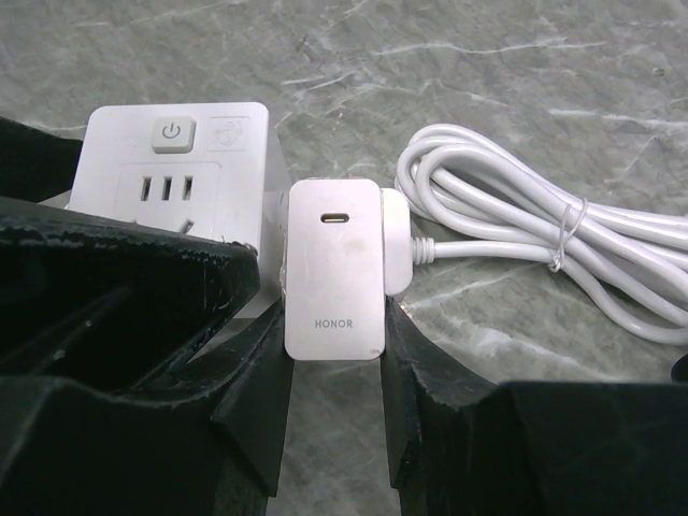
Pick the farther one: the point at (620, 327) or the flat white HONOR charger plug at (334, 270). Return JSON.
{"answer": "point at (620, 327)"}
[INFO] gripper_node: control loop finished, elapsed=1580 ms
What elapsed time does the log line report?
1580 ms
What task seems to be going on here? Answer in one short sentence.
The gripper seems to be plugging a charger into a power strip or unplugging it.
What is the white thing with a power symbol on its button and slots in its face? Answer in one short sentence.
It is a power strip.
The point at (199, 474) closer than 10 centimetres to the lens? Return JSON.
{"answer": true}
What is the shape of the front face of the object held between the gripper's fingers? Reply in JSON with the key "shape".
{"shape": "rounded rectangle"}
